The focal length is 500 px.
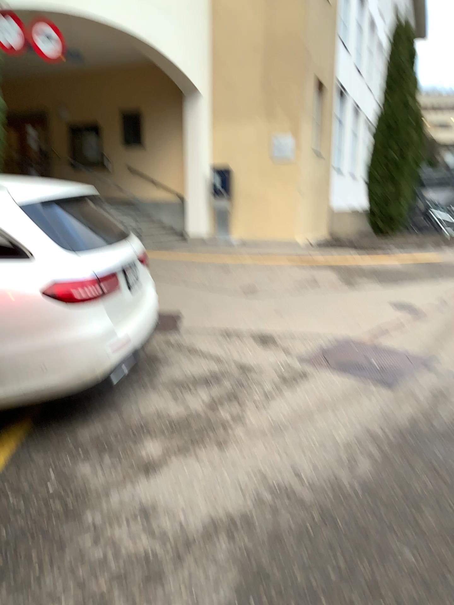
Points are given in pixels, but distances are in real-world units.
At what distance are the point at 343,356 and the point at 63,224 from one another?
7.88 ft

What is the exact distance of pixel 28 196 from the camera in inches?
107

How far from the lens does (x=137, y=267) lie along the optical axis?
3.44 m

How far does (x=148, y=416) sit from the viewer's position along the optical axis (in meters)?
3.09

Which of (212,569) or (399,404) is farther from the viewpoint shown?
(399,404)

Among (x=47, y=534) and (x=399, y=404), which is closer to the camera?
(x=47, y=534)

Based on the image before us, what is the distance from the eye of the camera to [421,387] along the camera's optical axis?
3.63 metres

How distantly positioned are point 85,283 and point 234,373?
59.0 inches

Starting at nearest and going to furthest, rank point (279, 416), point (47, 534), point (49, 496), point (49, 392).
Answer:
point (47, 534) → point (49, 496) → point (49, 392) → point (279, 416)

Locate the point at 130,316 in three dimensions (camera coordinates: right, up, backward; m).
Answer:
(-0.59, -0.13, -3.07)

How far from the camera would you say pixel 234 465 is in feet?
8.46

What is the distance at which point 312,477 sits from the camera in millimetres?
2477

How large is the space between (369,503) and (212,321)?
2.74 metres

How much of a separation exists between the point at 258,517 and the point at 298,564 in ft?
0.99

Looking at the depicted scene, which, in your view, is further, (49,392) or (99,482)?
(49,392)

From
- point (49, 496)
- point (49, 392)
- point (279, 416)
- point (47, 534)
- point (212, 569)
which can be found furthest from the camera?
point (279, 416)

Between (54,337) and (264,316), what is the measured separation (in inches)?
105

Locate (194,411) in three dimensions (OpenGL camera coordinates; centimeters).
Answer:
(-20, -73, -317)

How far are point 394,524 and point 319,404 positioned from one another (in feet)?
3.96

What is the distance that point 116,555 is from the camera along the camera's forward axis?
194 cm

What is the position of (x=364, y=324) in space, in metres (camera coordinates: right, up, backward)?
(1.29, -0.26, -4.71)

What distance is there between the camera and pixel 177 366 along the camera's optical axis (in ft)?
12.6

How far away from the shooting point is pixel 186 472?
8.23ft
